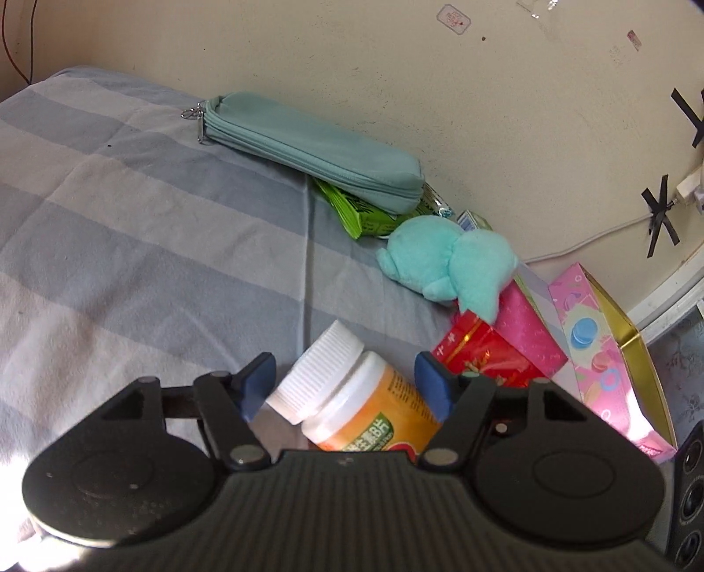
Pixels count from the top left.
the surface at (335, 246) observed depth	0.247 m
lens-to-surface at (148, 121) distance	0.232 m
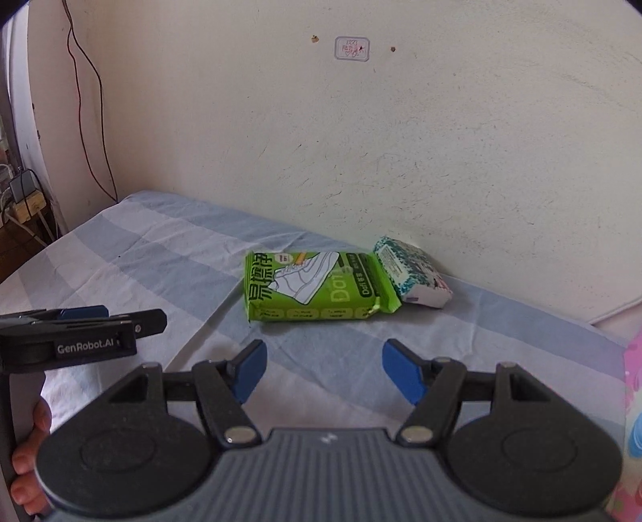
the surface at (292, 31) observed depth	0.220 m
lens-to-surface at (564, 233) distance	0.220 m
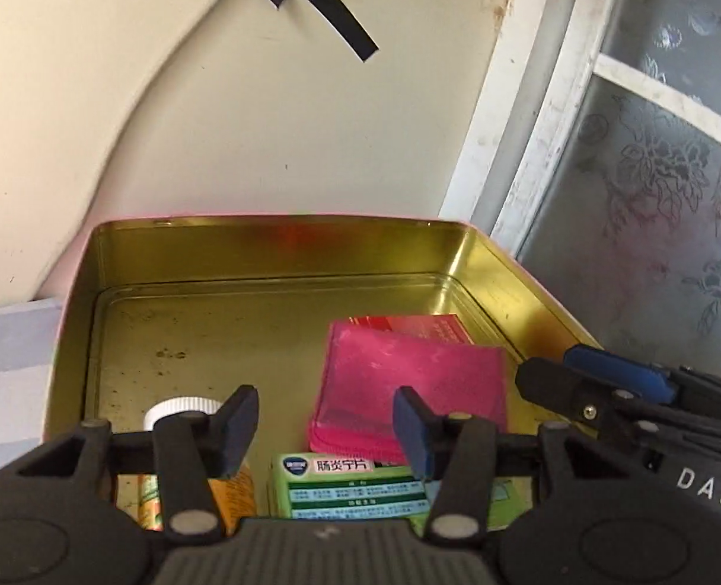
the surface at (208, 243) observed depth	0.296 m
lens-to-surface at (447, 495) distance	0.069 m
